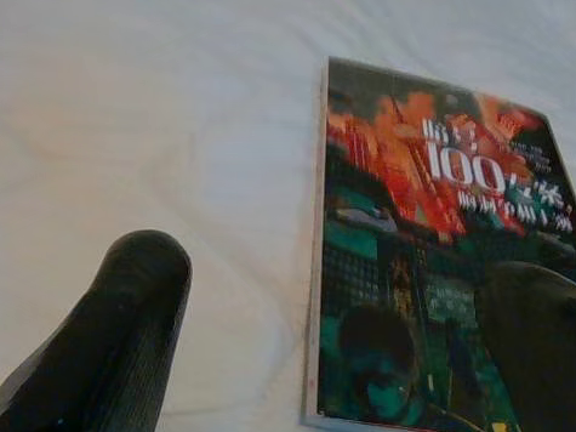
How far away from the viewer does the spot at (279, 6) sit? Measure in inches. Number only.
12.3

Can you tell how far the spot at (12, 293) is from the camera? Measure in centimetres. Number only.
15.9

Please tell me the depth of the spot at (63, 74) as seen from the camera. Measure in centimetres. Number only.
22.7

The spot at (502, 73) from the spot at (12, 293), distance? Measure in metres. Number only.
0.323

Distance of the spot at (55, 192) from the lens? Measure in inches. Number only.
7.3

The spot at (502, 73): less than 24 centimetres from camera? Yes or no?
No

